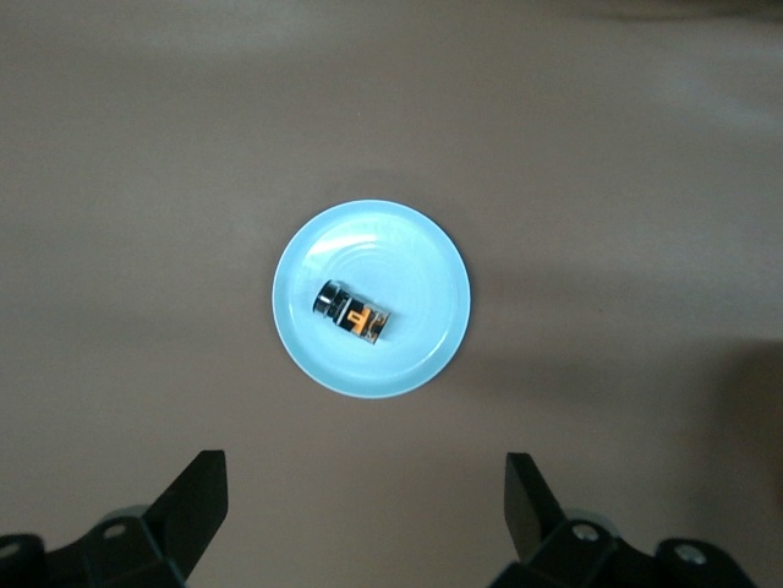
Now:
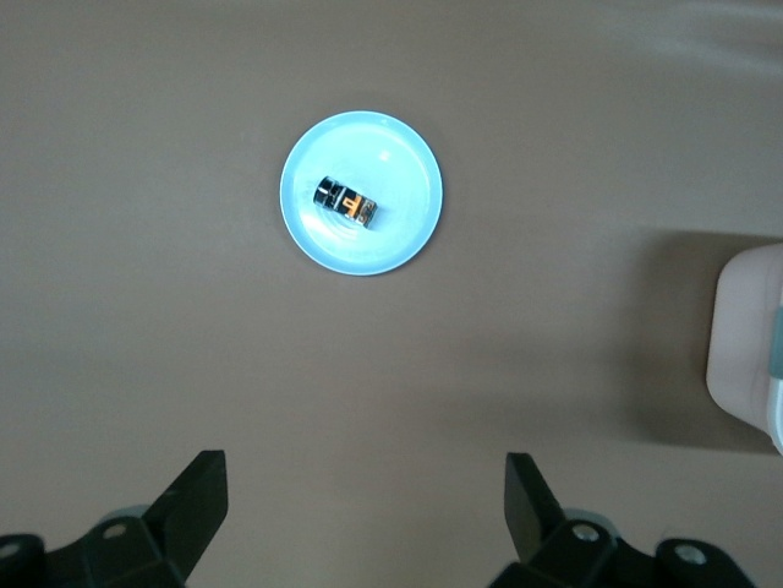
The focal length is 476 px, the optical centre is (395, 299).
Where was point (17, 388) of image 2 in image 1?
out of view
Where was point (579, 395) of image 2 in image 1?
[634, 534]
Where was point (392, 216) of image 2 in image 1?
[408, 323]
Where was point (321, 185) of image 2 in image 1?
[322, 293]
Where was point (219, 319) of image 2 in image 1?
[206, 439]
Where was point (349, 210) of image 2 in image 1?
[355, 325]
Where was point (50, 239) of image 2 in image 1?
[10, 346]
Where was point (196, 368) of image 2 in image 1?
hidden
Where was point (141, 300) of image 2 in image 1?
[116, 417]
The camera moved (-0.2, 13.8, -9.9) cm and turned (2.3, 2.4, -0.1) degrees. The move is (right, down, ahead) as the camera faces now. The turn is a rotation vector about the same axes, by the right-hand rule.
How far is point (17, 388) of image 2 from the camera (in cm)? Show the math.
Same point in image 1: out of view, so can't triangulate
Estimated depth ~ 57.1 cm
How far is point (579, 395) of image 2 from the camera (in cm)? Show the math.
Same point in image 1: (634, 534)
Lens distortion: small
Corrected for the turn = (634, 534) rotated by (-2.3, -2.4, 0.1) degrees = (614, 554)
Disparity in y = 554 - 395 = 159 px
Pixels from centre = 554 - 299 = 255 px
Depth = (focal length * move down - pixels from centre * move ahead) / disparity = (476 * 13.8 - 255 * (-9.9)) / 159 = (6568.8 - (-2524.5)) / 159 = 9093.3 / 159 = 57.2 cm
